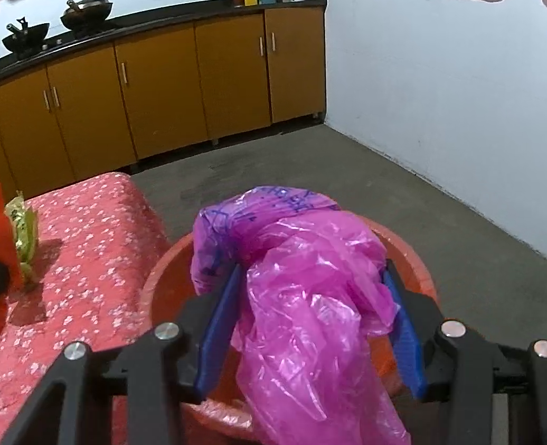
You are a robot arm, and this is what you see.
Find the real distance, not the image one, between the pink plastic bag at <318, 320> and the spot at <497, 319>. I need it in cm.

Roughly 91.4 cm.

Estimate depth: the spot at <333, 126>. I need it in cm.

Maybe 190.6 cm.

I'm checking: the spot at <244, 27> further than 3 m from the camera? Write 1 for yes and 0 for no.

0

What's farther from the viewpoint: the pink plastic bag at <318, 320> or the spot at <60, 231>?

That would be the spot at <60, 231>.

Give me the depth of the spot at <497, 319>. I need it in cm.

Its depth is about 72.5 cm.

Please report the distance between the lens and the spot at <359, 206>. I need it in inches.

Estimated at 49.4 in.

